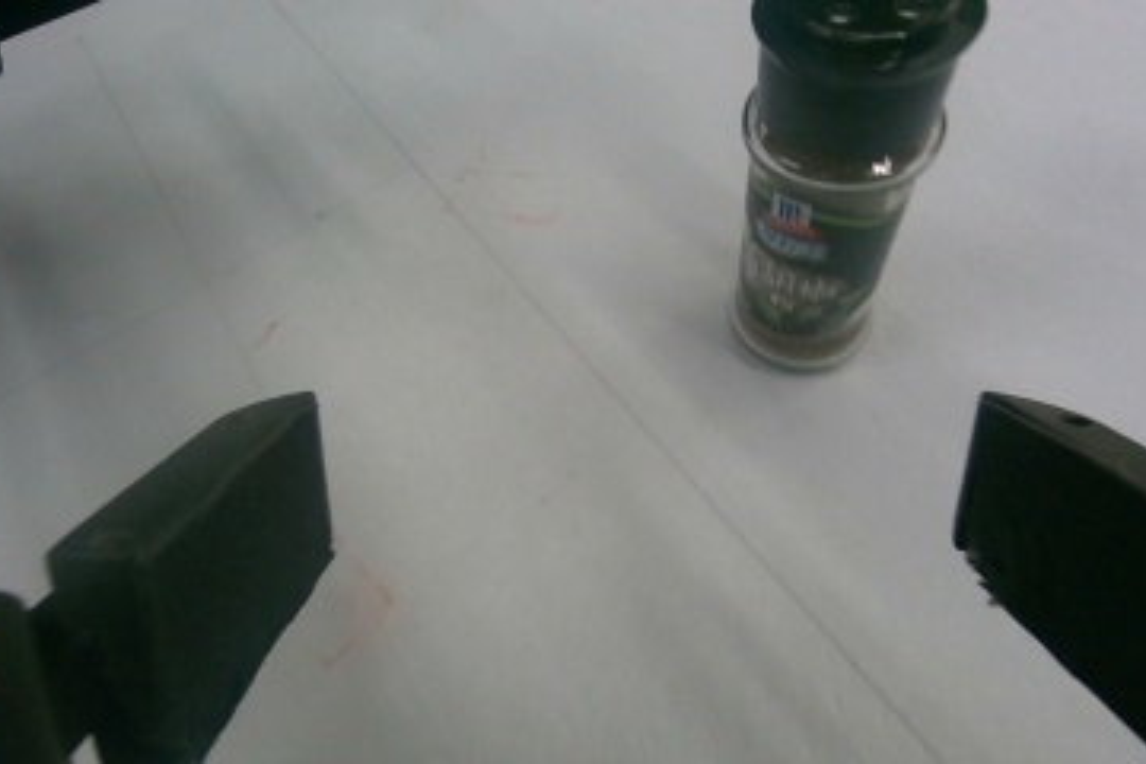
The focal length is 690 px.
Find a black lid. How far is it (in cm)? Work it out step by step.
Location: (857, 55)
Endpoints: (759, 79), (950, 79)
Span in pixels = 950 - 759 = 191 px
Actual span ≈ 3.5 cm
Depth = focal length * actual span / span in pixels = 690 * 3.5 / 191 = 12.6 cm
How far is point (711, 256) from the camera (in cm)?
23.5
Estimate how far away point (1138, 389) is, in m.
0.190
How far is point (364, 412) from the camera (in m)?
0.222
